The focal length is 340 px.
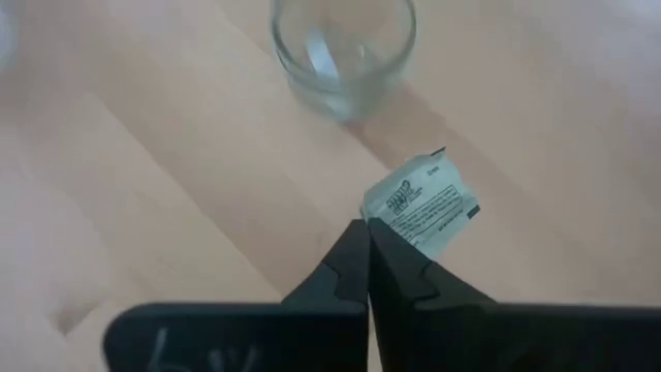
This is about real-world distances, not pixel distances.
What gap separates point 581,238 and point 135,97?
0.29 m

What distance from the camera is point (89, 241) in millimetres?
192

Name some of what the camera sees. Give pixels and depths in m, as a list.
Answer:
- small white paper sweetener packet [422,211]: 0.118 m

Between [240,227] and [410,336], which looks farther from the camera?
[240,227]

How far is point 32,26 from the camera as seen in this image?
22.4 cm

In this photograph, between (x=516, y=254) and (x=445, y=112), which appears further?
(x=445, y=112)

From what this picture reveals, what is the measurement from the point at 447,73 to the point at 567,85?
80 mm

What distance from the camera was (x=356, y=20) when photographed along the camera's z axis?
0.23 metres

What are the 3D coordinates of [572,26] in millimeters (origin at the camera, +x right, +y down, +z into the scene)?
(169, -111, 230)

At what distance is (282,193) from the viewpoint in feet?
0.66

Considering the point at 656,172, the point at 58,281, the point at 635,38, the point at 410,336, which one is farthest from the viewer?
the point at 635,38

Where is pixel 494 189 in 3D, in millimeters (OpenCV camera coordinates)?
(100, 2, 203)

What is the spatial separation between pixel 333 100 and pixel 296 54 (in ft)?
0.18

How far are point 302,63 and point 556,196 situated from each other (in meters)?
0.18

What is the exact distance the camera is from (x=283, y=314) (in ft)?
0.12

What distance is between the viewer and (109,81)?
216 mm

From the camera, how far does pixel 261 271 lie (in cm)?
19.0

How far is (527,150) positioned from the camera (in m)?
0.21
